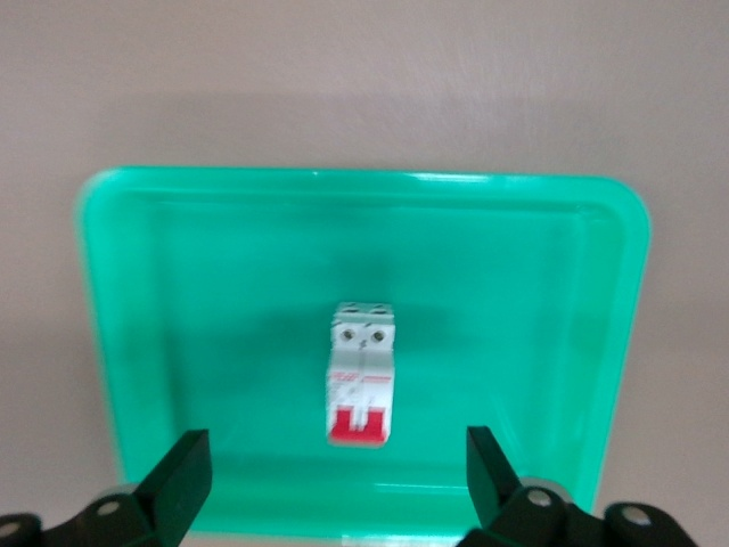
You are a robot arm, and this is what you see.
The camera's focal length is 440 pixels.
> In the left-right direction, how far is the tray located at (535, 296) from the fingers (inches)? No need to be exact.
My estimate is 5 in to the right.
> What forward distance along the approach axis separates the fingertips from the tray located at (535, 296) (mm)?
135 mm.
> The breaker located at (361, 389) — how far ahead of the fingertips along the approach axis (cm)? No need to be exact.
Approx. 8 cm.
